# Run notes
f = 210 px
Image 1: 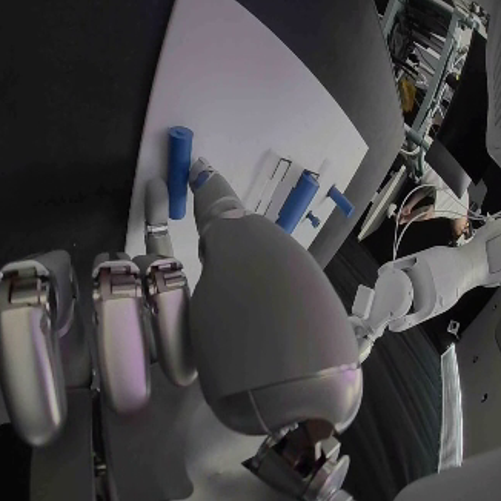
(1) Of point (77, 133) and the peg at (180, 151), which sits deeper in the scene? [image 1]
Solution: the peg at (180, 151)
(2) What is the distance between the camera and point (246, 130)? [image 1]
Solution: 14.5 centimeters
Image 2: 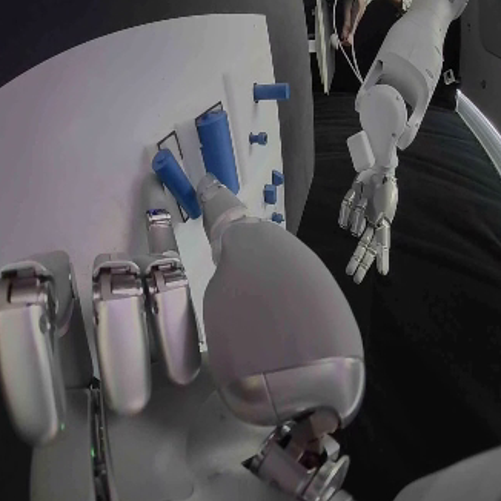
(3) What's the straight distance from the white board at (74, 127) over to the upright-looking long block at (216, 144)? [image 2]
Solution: 10.1 centimeters
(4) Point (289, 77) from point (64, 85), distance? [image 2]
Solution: 44.0 centimeters
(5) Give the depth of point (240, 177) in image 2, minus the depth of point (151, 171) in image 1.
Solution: 13.0 centimeters
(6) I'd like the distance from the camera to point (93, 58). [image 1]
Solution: 5.7 centimeters
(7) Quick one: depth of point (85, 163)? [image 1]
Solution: 8.3 centimeters
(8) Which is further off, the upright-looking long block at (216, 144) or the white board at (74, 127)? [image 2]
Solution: the upright-looking long block
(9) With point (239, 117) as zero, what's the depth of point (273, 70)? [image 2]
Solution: 7.7 centimeters
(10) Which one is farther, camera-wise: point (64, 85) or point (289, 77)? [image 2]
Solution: point (289, 77)
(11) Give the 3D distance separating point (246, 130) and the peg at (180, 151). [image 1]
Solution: 6.1 centimeters
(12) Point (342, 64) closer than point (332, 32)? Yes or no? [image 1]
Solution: no
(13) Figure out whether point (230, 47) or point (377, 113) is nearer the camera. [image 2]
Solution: point (230, 47)
